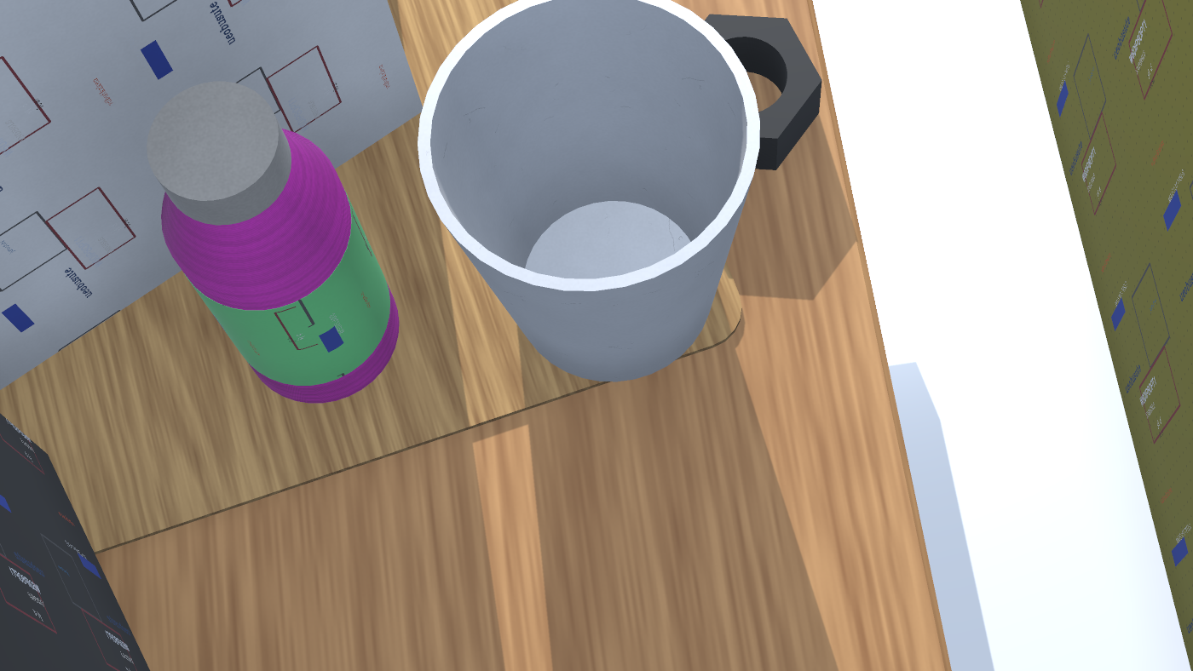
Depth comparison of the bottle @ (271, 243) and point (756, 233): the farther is point (756, 233).
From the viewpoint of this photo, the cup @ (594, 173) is 516 millimetres away.
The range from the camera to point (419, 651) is 492 millimetres.
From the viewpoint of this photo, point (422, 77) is 552 millimetres away.
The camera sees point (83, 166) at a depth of 465 millimetres.
